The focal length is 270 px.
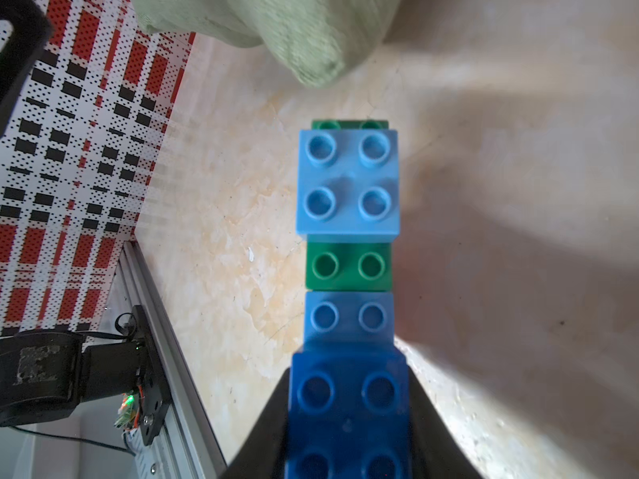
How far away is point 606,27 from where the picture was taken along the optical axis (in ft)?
0.344

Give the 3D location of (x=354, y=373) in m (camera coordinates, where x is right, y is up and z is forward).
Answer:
(0.010, -0.036, 0.077)

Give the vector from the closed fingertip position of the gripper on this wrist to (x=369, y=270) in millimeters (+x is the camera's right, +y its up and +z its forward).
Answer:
(9, 39, 2)

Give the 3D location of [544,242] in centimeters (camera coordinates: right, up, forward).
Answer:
(10.1, -0.1, 11.1)

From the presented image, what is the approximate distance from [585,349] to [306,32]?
158 millimetres

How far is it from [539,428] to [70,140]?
75.2cm

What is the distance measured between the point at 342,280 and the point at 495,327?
82mm

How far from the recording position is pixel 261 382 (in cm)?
23.4

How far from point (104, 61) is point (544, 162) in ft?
2.312

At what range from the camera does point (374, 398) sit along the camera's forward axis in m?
0.076

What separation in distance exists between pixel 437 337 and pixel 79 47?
0.709 m

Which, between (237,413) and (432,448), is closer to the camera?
(432,448)

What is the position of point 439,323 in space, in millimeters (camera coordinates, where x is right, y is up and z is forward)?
(65, -42, 139)

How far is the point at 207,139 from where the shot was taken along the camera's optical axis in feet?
1.329

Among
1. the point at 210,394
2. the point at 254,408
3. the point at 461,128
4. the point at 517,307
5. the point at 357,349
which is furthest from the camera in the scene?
the point at 210,394

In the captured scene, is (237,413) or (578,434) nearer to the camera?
(578,434)

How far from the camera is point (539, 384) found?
10.7 centimetres

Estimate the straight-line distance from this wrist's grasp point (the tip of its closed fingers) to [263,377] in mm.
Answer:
161

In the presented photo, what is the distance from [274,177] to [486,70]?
7.49 inches

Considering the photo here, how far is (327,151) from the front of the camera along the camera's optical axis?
0.093 m

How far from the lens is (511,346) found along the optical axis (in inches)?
4.54

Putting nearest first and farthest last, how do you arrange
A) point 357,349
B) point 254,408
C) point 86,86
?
point 357,349 → point 254,408 → point 86,86

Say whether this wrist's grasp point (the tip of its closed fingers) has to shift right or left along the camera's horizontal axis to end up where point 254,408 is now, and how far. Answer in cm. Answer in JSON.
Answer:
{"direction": "left", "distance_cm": 6.3}

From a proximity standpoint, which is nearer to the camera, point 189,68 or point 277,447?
point 277,447

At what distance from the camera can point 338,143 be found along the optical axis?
91 millimetres

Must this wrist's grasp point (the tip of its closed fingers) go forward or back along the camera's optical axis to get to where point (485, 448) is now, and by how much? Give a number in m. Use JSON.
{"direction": "forward", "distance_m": 0.022}

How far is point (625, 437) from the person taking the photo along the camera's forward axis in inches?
3.45
